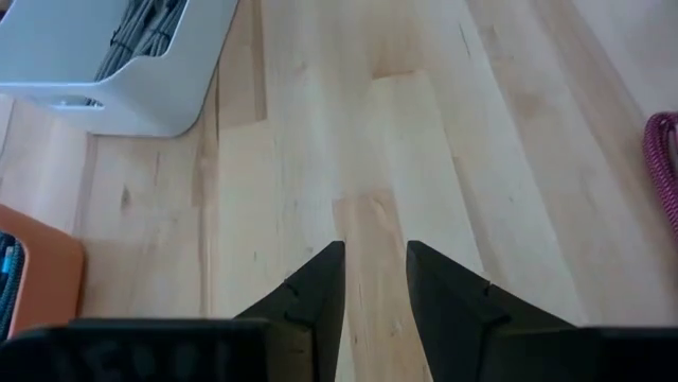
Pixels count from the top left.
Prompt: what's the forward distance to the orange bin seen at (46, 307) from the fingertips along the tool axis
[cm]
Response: Roughly 8.5 centimetres ahead of the tips.

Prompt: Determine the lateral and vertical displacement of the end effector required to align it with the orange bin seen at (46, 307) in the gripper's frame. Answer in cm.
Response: You'd move 20.2 centimetres left and 8.9 centimetres down.

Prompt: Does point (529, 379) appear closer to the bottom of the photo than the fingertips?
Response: Yes.

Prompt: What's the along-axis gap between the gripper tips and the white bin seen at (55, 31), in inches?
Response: Something like 8.8 inches.

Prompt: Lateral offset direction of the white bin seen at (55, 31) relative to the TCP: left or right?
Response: I'd say left.

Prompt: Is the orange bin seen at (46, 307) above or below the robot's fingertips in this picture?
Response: In the picture, the orange bin seen at (46, 307) is below the robot's fingertips.

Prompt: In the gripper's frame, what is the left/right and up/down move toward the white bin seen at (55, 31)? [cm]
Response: Move 25.7 centimetres left and 8.7 centimetres up.

